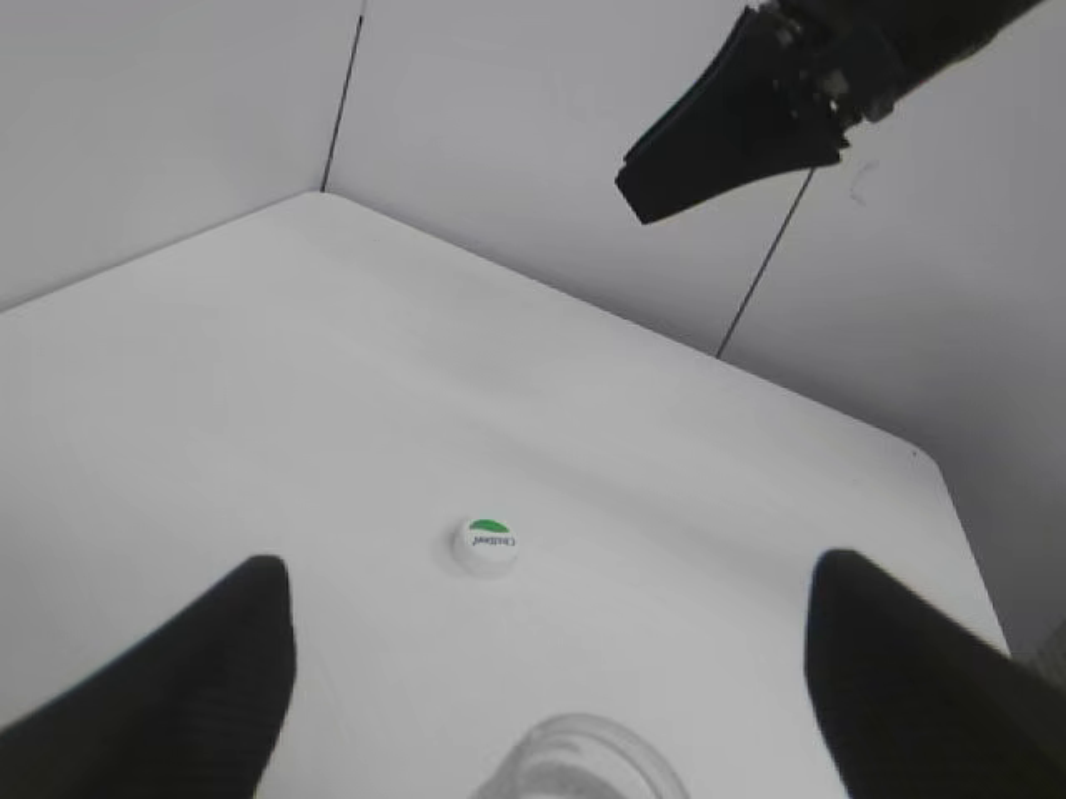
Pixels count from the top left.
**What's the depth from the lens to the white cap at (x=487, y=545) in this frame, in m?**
0.396 m.

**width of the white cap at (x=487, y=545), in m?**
0.031 m.

